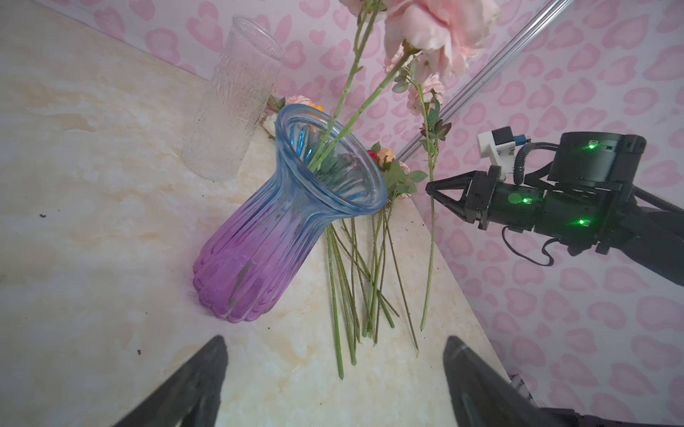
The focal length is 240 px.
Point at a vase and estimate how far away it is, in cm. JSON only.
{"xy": [253, 255], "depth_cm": 21.6}
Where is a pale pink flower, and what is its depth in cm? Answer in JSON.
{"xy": [445, 27], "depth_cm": 14.6}
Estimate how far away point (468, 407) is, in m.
0.078
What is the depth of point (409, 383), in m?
0.394
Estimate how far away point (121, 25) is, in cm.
42.9
